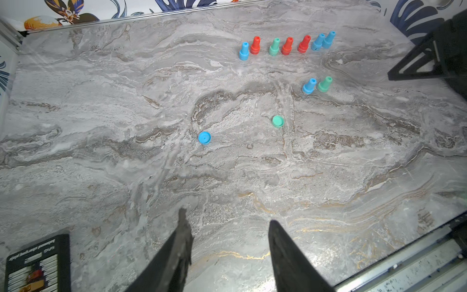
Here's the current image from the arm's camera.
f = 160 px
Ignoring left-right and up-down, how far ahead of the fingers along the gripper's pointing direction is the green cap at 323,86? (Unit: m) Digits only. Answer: 0.349
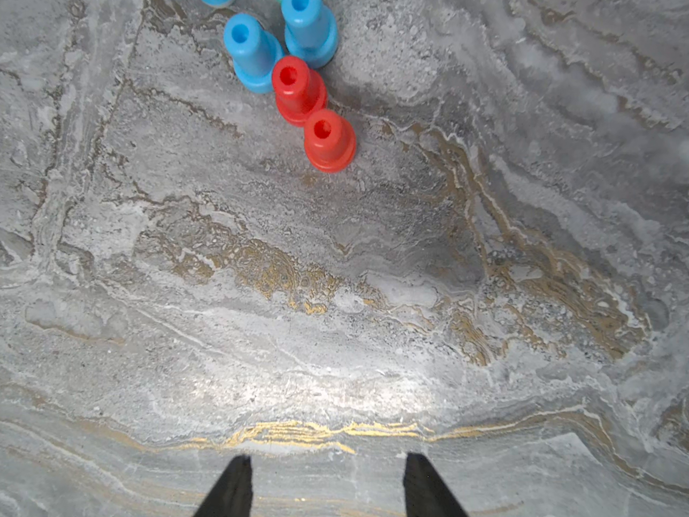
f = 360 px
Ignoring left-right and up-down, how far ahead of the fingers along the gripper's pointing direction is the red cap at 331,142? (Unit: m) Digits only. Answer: 0.102
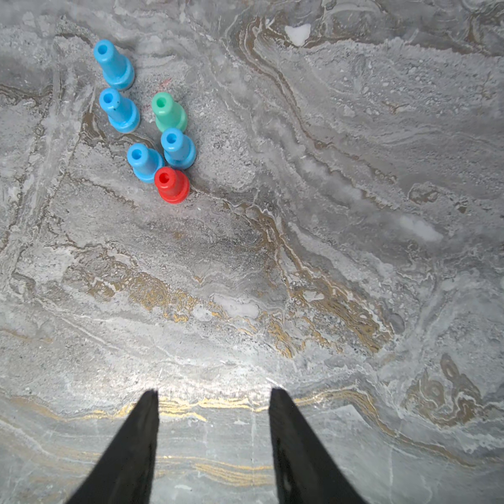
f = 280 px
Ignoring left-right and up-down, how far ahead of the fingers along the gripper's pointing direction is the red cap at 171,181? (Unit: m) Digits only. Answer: 0.146
